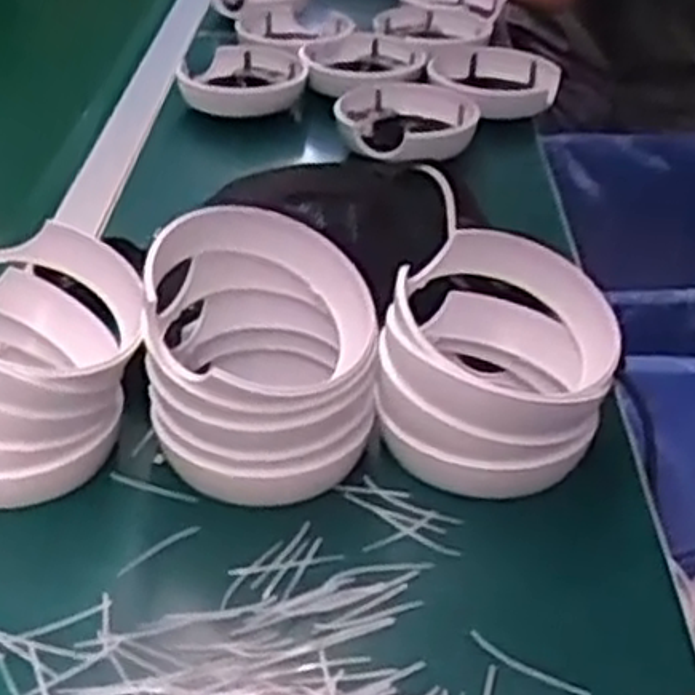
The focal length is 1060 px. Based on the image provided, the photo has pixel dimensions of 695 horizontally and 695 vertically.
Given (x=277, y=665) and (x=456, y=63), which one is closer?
(x=277, y=665)

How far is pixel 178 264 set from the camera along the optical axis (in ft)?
1.839

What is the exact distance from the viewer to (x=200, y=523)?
1.787ft

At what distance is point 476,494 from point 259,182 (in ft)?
0.848

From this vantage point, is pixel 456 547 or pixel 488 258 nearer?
pixel 456 547

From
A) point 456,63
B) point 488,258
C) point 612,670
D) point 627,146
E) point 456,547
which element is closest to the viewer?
point 612,670

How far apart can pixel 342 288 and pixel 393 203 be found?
7.01 inches

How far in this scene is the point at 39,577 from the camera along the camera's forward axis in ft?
1.761

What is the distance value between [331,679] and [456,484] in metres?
0.139

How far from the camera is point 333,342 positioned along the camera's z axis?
606 millimetres

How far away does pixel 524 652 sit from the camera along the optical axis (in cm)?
46.6

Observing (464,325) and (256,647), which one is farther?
(464,325)

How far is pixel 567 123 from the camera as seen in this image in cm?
157.8

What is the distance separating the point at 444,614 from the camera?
19.02 inches

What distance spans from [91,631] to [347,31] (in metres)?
0.794

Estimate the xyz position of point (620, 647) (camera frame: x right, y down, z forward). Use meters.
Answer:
(0.116, 0.129, 0.465)

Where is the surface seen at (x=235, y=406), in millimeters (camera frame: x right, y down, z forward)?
(-53, 28, 500)

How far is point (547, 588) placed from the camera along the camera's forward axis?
1.648ft

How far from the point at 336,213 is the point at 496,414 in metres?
0.239

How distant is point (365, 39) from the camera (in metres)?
1.101

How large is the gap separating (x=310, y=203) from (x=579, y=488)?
262 mm

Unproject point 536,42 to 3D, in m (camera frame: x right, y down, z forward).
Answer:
(0.270, -0.439, 1.563)

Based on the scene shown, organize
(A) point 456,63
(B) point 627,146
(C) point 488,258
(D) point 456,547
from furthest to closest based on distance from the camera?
1. (B) point 627,146
2. (A) point 456,63
3. (C) point 488,258
4. (D) point 456,547
